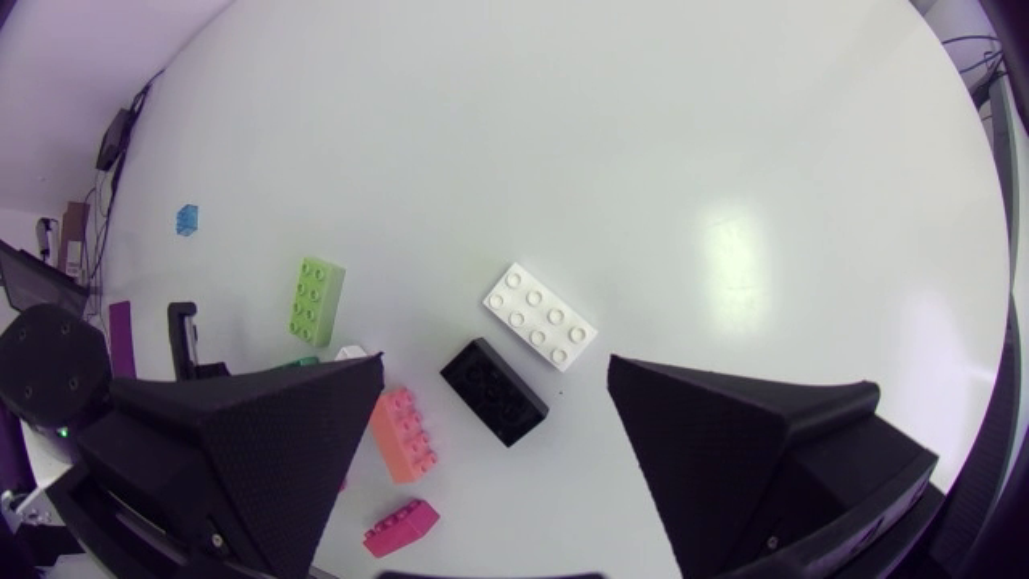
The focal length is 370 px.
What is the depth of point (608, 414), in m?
0.209
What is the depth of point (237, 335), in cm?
30.4
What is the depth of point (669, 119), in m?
0.211
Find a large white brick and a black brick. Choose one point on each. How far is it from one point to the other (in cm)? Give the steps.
Large white brick: pixel (541, 314), depth ≈ 20.7 cm
Black brick: pixel (502, 391), depth ≈ 20.7 cm
Gap across the image ≈ 5.1 cm
Depth gap = 20.7 - 20.7 = 0.0 cm
Total distance = √(gap across the image² + depth gap²) = √(5.1² + 0.0²) = 5.1 cm
